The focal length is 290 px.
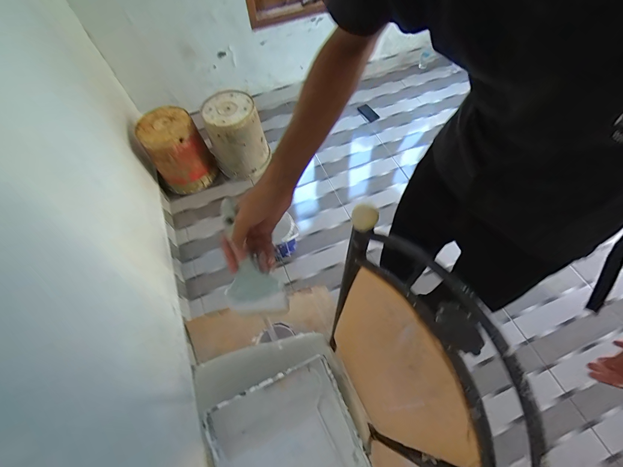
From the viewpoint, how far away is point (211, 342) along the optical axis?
1230mm

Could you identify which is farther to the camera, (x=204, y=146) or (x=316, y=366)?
(x=204, y=146)

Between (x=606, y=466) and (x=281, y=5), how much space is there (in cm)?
261.4

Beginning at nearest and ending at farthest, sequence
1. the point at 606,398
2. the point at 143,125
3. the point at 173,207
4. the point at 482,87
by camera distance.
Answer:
the point at 482,87
the point at 606,398
the point at 143,125
the point at 173,207

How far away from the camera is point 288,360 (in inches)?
28.44

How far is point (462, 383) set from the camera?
1.205 feet

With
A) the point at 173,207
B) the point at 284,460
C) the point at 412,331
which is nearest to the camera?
the point at 412,331

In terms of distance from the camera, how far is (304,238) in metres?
1.498

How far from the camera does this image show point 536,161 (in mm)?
425

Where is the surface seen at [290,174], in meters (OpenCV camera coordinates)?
(-0.031, -0.087, 0.429)

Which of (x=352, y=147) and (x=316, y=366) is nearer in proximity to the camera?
(x=316, y=366)

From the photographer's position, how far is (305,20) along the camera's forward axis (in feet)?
5.828

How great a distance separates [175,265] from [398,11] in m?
1.403

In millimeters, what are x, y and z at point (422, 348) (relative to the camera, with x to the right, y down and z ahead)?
(150, 156, 398)

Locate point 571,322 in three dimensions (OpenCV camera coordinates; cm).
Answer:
(110.8, 38.1, 124.9)

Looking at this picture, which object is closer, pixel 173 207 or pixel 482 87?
pixel 482 87

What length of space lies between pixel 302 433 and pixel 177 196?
4.849 ft

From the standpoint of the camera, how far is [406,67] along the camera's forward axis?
2.236 metres

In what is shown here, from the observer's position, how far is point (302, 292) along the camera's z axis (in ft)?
4.457

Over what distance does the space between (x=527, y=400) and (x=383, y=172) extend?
5.195ft

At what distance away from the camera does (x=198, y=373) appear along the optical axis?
0.724m

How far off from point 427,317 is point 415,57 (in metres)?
2.444

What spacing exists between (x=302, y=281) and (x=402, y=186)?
779mm
